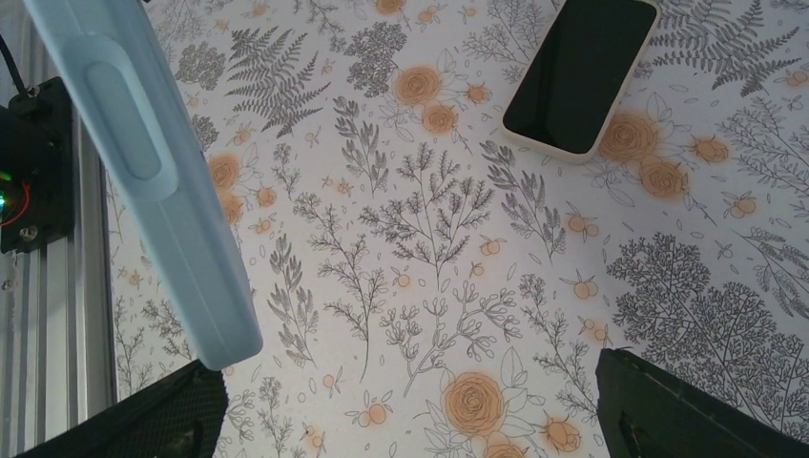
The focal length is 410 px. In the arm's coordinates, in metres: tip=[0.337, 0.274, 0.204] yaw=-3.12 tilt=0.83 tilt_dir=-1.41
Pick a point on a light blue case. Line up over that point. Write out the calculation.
Light blue case: at (96, 32)
Where the gripper would land: (463, 387)
Offset right in the image ≈ -0.041 m
Offset up in the image ≈ 0.050 m
Image right, in the arm's axes = (cos(yaw), sin(yaw)) = (cos(-3.12), sin(-3.12)) = (-1.000, -0.022)
Image up, in the arm's axes = (-sin(yaw), cos(yaw)) = (0.022, -1.000)
Move = offset right × image right + offset up × image up = -0.041 × (-1.000, -0.022) + 0.050 × (0.022, -1.000) = (0.042, -0.049) m
Goal = tip + move = (0.337, 0.274) + (0.042, -0.049) = (0.379, 0.225) m
Distance to move = √(0.042² + (-0.049)²) = 0.065 m
Lined up to begin with (within 0.02 m)? 0.065 ≥ 0.02, so no
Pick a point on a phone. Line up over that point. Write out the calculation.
Phone: at (574, 80)
Where the gripper would land: (463, 387)
Offset right in the image ≈ 0.098 m
Offset up in the image ≈ 0.220 m
Image right, in the arm's axes = (cos(yaw), sin(yaw)) = (cos(-3.12), sin(-3.12)) = (-1.000, -0.022)
Image up, in the arm's axes = (-sin(yaw), cos(yaw)) = (0.022, -1.000)
Move = offset right × image right + offset up × image up = 0.098 × (-1.000, -0.022) + 0.220 × (0.022, -1.000) = (-0.093, -0.222) m
Goal = tip + move = (0.337, 0.274) + (-0.093, -0.222) = (0.244, 0.052) m
Distance to move = √((-0.093)² + (-0.222)²) = 0.241 m
Lined up to begin with (within 0.02 m)? 0.241 ≥ 0.02, so no
